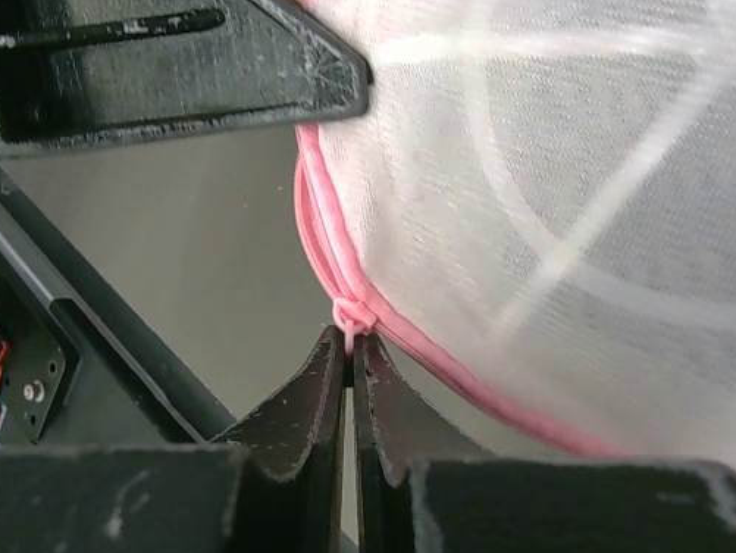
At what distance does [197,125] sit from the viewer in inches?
4.91

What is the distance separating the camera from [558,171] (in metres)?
0.103

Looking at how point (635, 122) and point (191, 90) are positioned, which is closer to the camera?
point (635, 122)

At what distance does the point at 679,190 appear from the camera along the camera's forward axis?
0.307ft

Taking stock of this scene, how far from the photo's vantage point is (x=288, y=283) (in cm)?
26.6

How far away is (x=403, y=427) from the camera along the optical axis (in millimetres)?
84

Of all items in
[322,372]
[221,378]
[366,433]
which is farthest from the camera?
[221,378]

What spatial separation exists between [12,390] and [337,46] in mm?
369

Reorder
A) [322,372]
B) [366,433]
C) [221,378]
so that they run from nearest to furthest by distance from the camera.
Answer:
[366,433] → [322,372] → [221,378]

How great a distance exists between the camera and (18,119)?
0.402ft

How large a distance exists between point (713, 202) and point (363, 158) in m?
0.067

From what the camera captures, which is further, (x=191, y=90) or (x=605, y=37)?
(x=191, y=90)

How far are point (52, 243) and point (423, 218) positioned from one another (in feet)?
1.133

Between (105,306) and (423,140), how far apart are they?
0.298 metres

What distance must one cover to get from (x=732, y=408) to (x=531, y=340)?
36mm

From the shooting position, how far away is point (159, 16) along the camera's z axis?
119 millimetres

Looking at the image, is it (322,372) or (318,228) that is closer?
(322,372)

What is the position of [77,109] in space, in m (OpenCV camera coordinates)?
(-0.066, -0.038, 0.129)

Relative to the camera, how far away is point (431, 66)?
11.1cm

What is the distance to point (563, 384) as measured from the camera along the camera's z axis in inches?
4.54

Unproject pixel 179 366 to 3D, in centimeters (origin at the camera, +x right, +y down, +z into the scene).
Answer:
(-10.3, 4.9, 31.6)

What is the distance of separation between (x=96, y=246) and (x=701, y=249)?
13.27 inches

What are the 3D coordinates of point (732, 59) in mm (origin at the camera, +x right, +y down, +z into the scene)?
(56, -33, 86)
